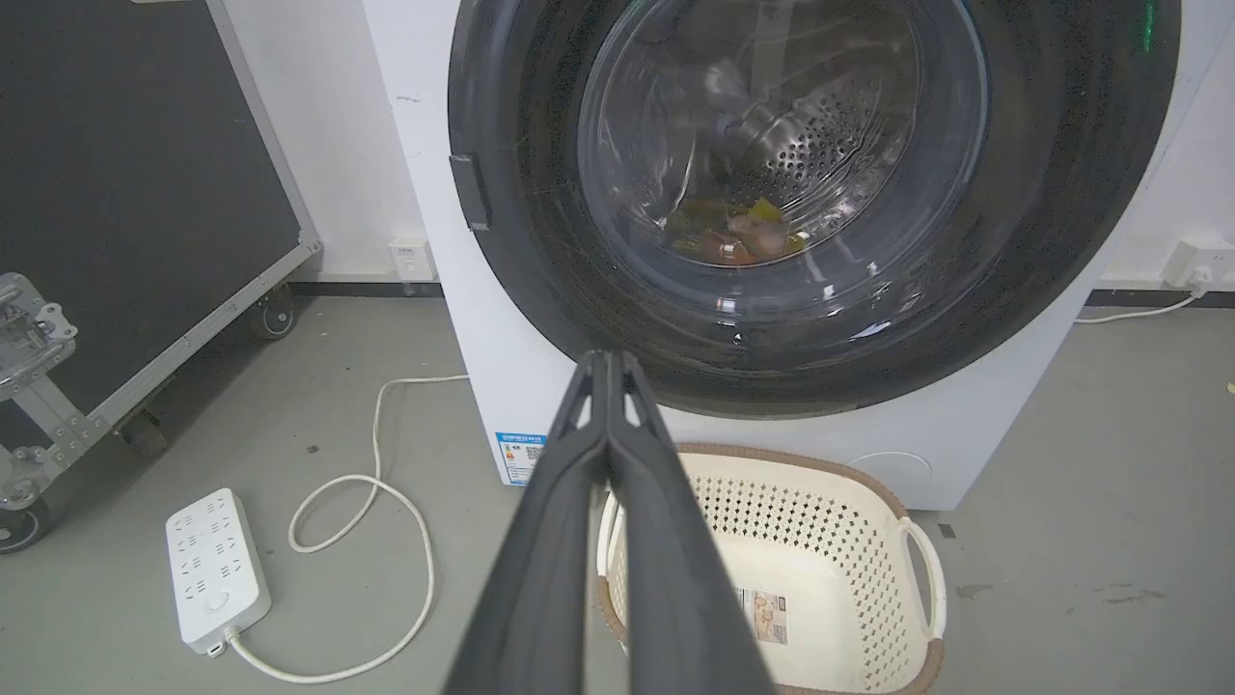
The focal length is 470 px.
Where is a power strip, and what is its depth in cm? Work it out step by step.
Pixel: (216, 568)
Endpoints: (173, 586), (258, 560)
Size in pixels = sqrt((258 - 173)^2 + (586 - 560)^2) = 89 px
Real size: about 11.4 cm
Depth = focal length * real size / size in pixels = 470 * 11.4 / 89 = 60.2 cm
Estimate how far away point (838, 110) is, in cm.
37.7
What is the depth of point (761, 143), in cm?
40.4
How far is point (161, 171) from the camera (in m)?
0.76
